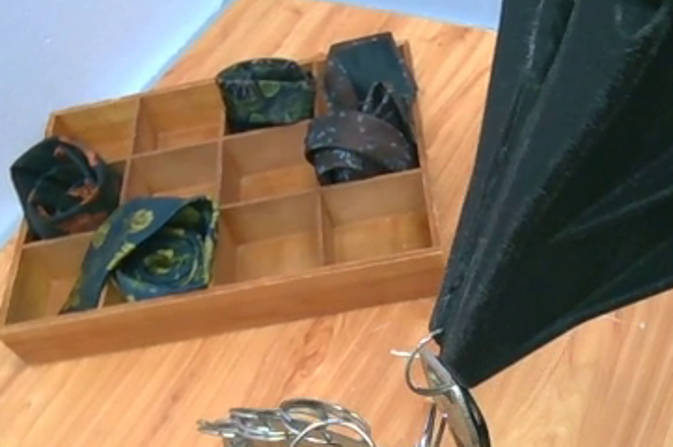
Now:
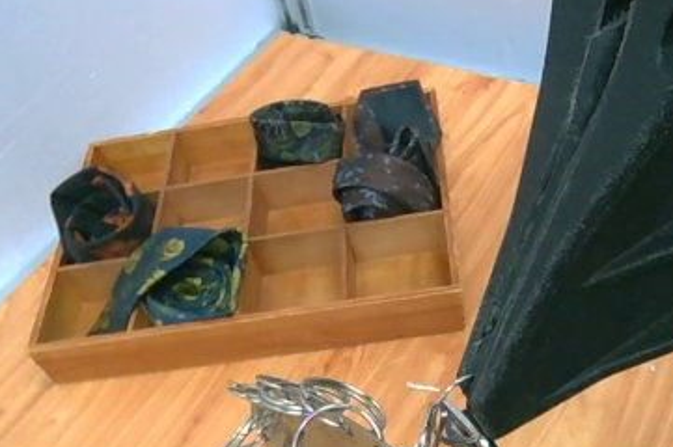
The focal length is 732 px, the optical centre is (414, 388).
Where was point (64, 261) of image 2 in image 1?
[29, 238]
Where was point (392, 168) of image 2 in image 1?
[366, 126]
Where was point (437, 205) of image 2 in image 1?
[414, 164]
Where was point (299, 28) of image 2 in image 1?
out of view
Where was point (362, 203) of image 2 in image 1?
[336, 165]
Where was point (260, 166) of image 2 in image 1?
[229, 130]
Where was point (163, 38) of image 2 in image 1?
out of view
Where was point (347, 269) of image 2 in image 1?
[324, 234]
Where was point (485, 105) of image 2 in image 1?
[462, 57]
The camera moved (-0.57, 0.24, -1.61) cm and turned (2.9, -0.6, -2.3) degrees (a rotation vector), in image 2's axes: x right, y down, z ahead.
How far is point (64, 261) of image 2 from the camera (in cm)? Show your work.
In image 1: (29, 238)
Lens distortion: small
With the camera's turn undone = (29, 238) rotated by (-2.9, 0.6, 2.3) degrees = (48, 262)
Parallax in x = 48 - 64 = -16 px
Pixels from centre = 48 - 414 = -366 px
Depth = (focal length * move right - pixels from centre * move ahead) / parallax = (732 * (-0.57) - (-366) * (-1.61)) / (-16) = (-417.24 - 589.26) / (-16) = -1006.5 / (-16) = 62.9 cm
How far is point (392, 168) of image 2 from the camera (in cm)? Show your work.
In image 1: (366, 126)
Lens distortion: small
With the camera's turn undone = (366, 126) rotated by (-2.9, 0.6, 2.3) degrees = (384, 166)
Parallax in x = 384 - 392 = -8 px, too small to triangulate
Depth by eye ~ 57.9 cm
